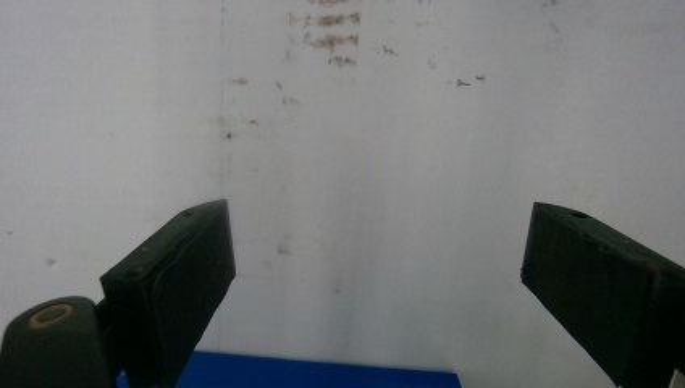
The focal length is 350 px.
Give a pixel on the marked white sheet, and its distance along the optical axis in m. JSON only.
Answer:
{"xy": [372, 144], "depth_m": 0.203}

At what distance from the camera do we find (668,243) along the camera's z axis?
207 mm

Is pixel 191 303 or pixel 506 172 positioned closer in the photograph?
pixel 191 303

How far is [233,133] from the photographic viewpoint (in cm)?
20.6

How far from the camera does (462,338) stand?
0.730 feet

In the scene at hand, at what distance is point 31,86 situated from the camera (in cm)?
20.7

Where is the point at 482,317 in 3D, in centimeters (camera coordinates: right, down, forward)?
(8.8, 7.7, 22.0)

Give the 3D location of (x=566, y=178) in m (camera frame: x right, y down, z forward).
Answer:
(0.129, -0.009, 0.202)

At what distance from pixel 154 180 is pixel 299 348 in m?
0.141

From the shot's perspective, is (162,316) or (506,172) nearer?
(162,316)

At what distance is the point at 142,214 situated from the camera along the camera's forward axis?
0.218 meters

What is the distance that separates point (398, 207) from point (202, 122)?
4.95 inches

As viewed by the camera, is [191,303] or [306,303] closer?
[191,303]

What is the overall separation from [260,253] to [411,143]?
11.3 centimetres

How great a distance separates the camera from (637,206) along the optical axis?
20.3 centimetres

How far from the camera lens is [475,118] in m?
0.198

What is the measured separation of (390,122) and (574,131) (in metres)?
0.104

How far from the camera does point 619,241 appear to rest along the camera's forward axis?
0.222 feet
